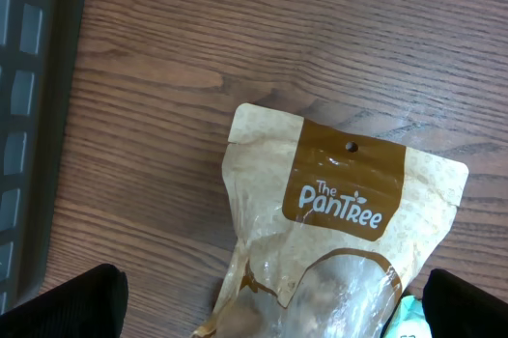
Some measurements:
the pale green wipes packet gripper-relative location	Right: 3 inches, down: 4 inches, forward: 3 inches
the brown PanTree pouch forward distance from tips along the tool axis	3 inches
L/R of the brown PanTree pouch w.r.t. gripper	Right
